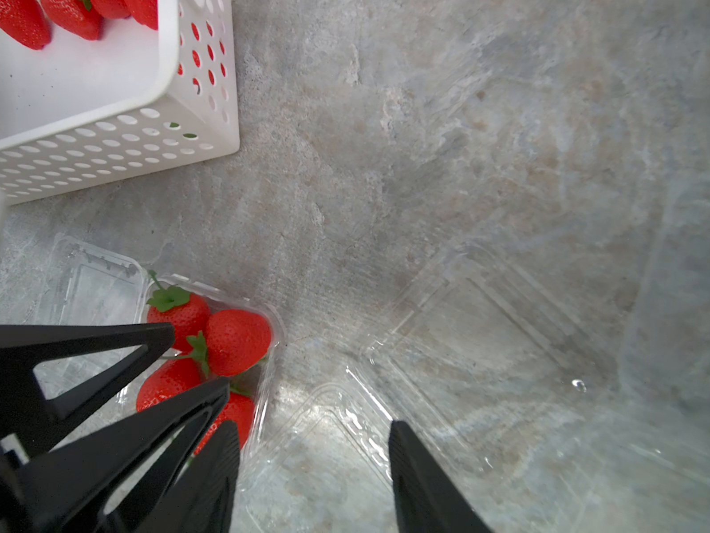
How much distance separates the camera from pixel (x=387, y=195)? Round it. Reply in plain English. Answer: That's 8 inches.
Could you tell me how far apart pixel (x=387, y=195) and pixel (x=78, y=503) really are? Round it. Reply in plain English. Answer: approx 7 inches
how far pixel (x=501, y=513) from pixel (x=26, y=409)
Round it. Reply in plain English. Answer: approx 9 inches
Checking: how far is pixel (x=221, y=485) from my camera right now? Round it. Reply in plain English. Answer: The depth is 3 inches.
